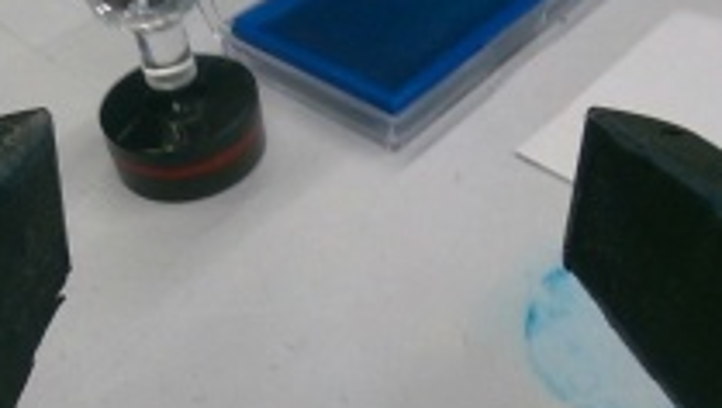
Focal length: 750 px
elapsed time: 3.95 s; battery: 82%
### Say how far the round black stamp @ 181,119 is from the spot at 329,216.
Roughly 2.2 inches.

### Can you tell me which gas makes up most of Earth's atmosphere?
Nitrogen

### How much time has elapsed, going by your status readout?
The elapsed time is 3.95 s.

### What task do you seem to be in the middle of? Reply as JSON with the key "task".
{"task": "stamping with blue ink"}

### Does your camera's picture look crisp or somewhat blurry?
Somewhat blurry

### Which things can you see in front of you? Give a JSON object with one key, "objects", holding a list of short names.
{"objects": ["round black stamp with clear handle", "blue ink pad in clear case", "white card or paper", "blue ink mark", "black gripper fingers"]}

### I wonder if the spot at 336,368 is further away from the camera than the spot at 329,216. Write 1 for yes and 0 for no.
0

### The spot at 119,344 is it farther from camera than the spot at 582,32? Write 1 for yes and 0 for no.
0

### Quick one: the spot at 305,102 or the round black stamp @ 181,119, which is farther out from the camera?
The spot at 305,102.

